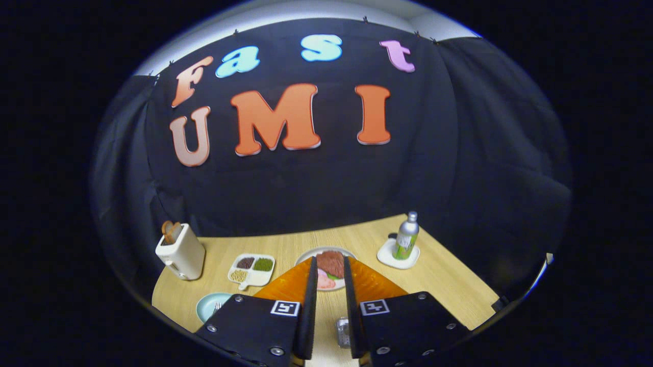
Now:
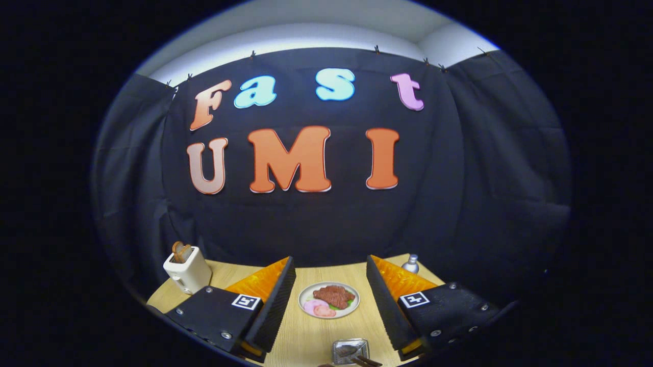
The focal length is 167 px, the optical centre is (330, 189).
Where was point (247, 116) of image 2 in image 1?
[229, 83]
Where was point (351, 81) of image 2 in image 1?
[338, 45]
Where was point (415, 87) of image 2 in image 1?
[405, 53]
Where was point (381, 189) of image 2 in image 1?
[373, 144]
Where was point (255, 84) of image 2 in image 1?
[237, 55]
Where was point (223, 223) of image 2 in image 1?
[211, 195]
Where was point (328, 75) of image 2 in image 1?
[314, 40]
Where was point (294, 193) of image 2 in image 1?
[282, 152]
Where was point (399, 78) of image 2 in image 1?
[388, 44]
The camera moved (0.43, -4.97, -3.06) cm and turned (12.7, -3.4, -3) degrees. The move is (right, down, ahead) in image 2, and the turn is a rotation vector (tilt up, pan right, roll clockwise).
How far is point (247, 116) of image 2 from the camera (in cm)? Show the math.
In image 1: (229, 83)
Lens distortion: too large to triangulate
Depth by eye ≈ 63.7 cm
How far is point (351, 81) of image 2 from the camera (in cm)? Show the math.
In image 1: (338, 45)
Lens distortion: too large to triangulate
Depth by eye ≈ 62.9 cm
